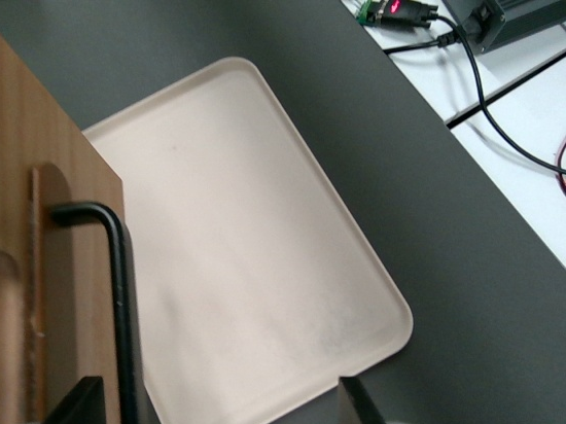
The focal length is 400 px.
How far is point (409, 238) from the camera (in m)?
0.420
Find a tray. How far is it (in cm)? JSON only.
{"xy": [270, 301], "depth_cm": 41.7}
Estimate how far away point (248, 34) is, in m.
0.497
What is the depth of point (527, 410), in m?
0.372
